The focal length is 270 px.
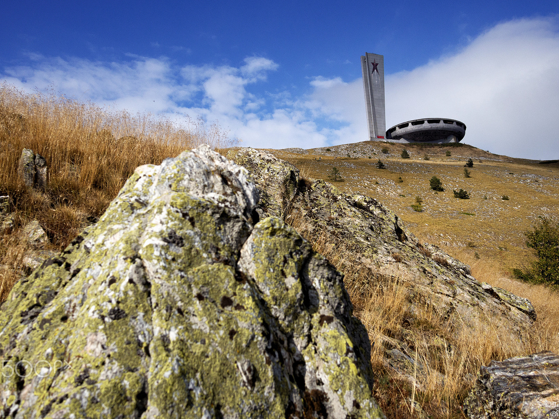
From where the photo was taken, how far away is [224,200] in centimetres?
237

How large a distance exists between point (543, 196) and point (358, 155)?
34.0m

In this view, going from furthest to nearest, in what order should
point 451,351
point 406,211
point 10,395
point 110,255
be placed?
point 406,211 > point 451,351 > point 110,255 > point 10,395

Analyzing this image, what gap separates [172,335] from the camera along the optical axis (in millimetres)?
1605

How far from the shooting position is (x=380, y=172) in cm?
3703

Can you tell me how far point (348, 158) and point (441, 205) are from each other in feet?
77.5

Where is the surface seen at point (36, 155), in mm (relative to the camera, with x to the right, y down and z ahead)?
(-3603, -803, 4072)

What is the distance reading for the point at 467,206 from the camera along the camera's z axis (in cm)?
2614

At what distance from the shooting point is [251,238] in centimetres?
227

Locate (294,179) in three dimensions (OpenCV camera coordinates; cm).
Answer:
(35, -67, 606)

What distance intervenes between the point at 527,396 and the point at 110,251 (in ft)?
13.5

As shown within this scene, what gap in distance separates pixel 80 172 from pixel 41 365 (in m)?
3.80

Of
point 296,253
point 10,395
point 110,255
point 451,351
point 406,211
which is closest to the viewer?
point 10,395

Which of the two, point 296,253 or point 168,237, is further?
point 296,253

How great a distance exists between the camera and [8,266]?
8.83ft

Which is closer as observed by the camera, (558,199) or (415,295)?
(415,295)

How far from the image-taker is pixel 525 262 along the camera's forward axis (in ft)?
54.5

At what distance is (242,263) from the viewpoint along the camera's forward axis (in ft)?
7.11

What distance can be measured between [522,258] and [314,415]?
2182 centimetres

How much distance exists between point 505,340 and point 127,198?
552cm

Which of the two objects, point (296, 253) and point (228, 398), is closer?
point (228, 398)

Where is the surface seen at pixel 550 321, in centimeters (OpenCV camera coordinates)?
(620, 255, 603)

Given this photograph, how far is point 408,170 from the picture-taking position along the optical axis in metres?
38.8
